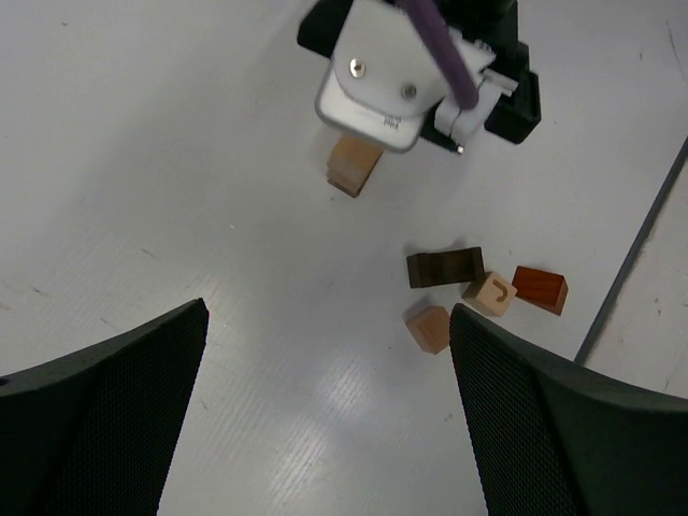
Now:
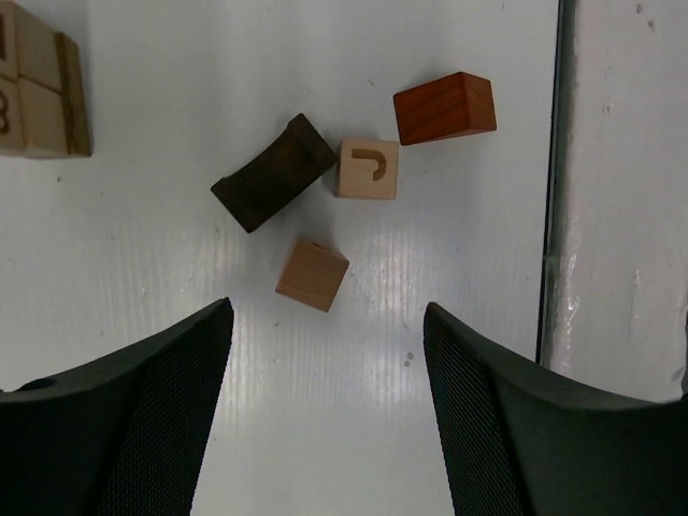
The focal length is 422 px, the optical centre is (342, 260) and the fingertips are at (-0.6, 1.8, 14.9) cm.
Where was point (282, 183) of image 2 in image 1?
[442, 273]
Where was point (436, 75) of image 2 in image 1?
[547, 270]
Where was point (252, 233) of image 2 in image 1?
[411, 289]
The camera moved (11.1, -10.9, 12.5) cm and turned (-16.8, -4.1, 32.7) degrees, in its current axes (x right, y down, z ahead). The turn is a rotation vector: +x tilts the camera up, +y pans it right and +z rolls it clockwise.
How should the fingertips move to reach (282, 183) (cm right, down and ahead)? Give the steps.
In image 1: (442, 273)
Lens distortion: small
Without the rotation = (442, 273) rotated by (16.8, 4.1, -32.7) degrees = (434, 82)
Shift in x = 434 − 282 = 152 px
Pixels from centre = 434 − 342 = 92 px
Depth = (focal length × move right − pixels from centre × move ahead) ÷ shift = (422 × 11.1 − 92 × 12.5) ÷ 152 = (4684.2 − 1150) ÷ 152 = 3534.2 ÷ 152 = 23.3 cm
Right of the camera = (x − centre x) × depth ÷ focal length = (282 − 342) × 23.3 ÷ 422 = -3.3 cm
Down from the camera = (y − centre y) × depth ÷ focal length = (183 − 260) × 23.3 ÷ 422 = -4.3 cm
From the fingertips = (right, down, depth) − fingertips = (-3.3, -4.3, 23.3) − (-0.6, 1.8, 14.9) = (-2.7, -6.1, 8.4) cm
Would the fingertips close on that exact spot? no
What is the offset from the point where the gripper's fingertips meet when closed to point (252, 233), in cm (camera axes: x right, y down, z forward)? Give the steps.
In image 1: (411, 289)
Lens distortion: small
Without the rotation = (411, 289) rotated by (16.8, 4.1, -32.7) degrees = (413, 116)
Shift in x = 413 − 252 = 161 px
Pixels from centre = 413 − 342 = 71 px
Depth = (focal length × move right − pixels from centre × move ahead) ÷ shift = (422 × 11.1 − 71 × 12.5) ÷ 161 = (4684.2 − 887.5) ÷ 161 = 3796.7 ÷ 161 = 23.6 cm
Right of the camera = (x − centre x) × depth ÷ focal length = (252 − 342) × 23.6 ÷ 422 = -5.0 cm
Down from the camera = (y − centre y) × depth ÷ focal length = (233 − 260) × 23.6 ÷ 422 = -1.5 cm
From the fingertips = (right, down, depth) − fingertips = (-5.0, -1.5, 23.6) − (-0.6, 1.8, 14.9) = (-4.4, -3.3, 8.7) cm
Would the fingertips close on that exact spot? no
